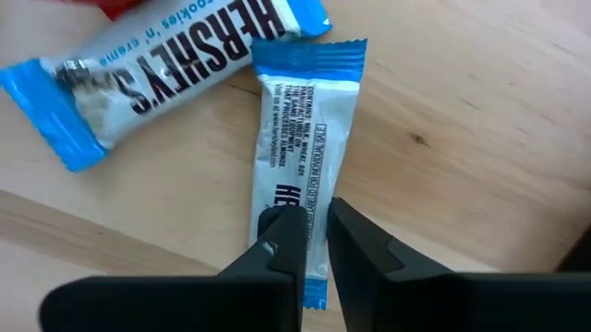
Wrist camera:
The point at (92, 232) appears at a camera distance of 4.3 in.
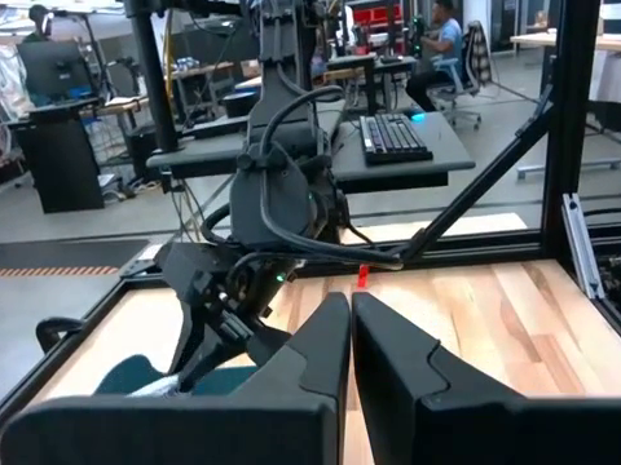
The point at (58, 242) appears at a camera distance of 134.2 in.
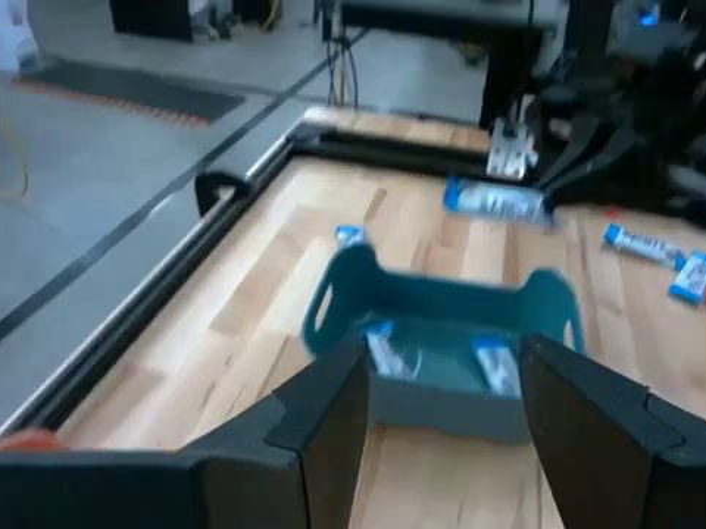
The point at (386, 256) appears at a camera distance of 21.0 in.
